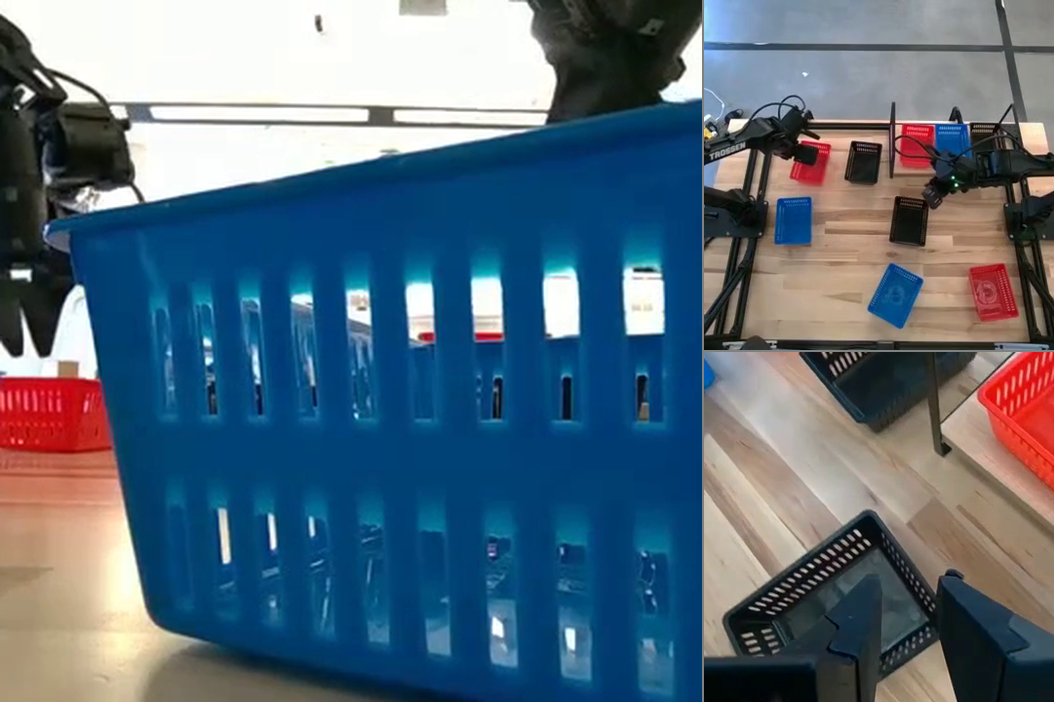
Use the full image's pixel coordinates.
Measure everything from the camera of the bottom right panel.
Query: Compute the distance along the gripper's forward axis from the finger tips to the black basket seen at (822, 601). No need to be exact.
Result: 7 inches
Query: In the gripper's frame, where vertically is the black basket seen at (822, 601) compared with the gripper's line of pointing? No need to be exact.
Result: 5 inches down
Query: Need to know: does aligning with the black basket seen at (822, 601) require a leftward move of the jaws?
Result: yep
